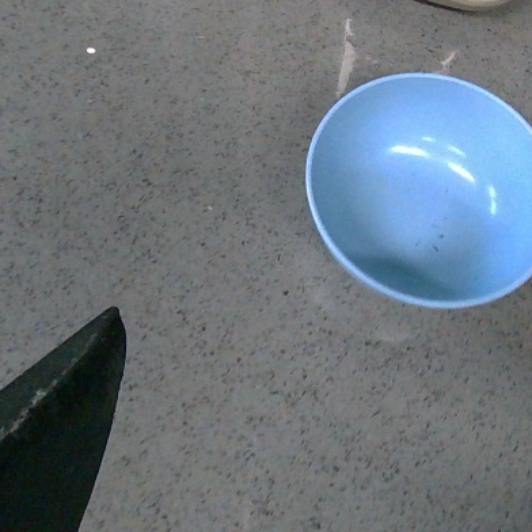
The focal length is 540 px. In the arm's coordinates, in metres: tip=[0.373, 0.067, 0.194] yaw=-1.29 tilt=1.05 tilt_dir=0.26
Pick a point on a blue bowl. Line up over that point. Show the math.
Blue bowl: pixel (433, 182)
Where the gripper would land: (287, 452)
Offset right in the picture ≈ 0.086 m
Offset up in the picture ≈ 0.153 m
Picture right, in the arm's axes = (cos(yaw), sin(yaw)) = (cos(-1.29), sin(-1.29)) = (0.277, -0.961)
Picture up, in the arm's axes = (-sin(yaw), cos(yaw)) = (0.961, 0.277)
Move = offset right × picture right + offset up × picture up = 0.086 × (0.277, -0.961) + 0.153 × (0.961, 0.277) = (0.171, -0.040) m
Goal = tip + move = (0.373, 0.067) + (0.171, -0.040) = (0.544, 0.027) m
Length of the move = √(0.171² + (-0.040)²) = 0.176 m
Lined up to begin with (within 0.02 m)? 0.176 ≥ 0.02, so no
